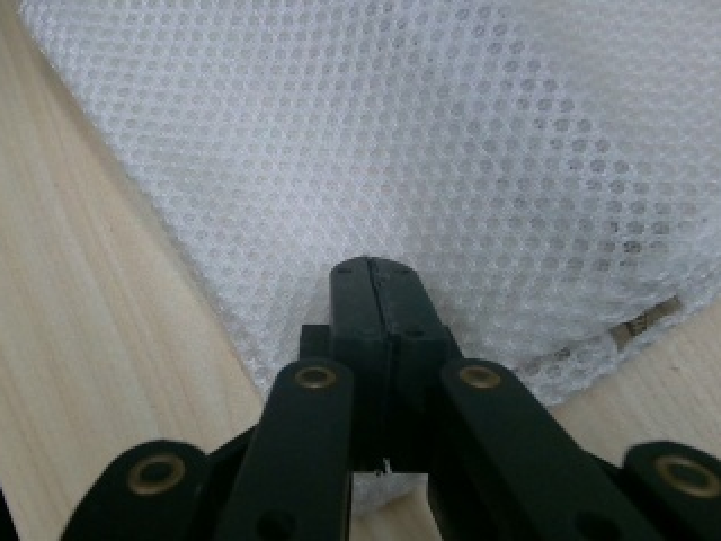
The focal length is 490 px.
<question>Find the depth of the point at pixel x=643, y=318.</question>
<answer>Approx. 9.7cm.</answer>
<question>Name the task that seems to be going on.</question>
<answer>Handling white mesh fabric</answer>
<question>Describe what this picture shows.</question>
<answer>A closed black gripper is positioned over a piece of white mesh fabric lying on a light wood-grain surface.</answer>
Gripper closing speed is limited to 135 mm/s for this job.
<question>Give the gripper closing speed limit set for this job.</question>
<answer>135 mm/s</answer>
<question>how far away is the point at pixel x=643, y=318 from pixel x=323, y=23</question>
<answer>Approx. 9.4cm.</answer>
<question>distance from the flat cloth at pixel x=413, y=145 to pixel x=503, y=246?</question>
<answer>Approx. 2.8cm.</answer>
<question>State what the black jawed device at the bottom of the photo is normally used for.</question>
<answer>It is used to grasp and hold objects.</answer>
